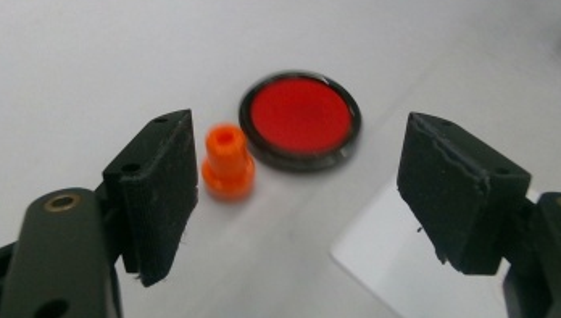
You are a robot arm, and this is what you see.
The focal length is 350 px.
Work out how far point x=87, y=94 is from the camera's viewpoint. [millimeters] 211 mm or so.
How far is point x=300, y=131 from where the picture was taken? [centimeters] It's 19.0 cm away.
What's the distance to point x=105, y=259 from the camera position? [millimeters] Close to 59 mm.
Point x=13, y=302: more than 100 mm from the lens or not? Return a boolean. False
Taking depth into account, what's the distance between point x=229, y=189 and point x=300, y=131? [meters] ~0.051 m
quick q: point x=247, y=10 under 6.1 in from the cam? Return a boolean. False
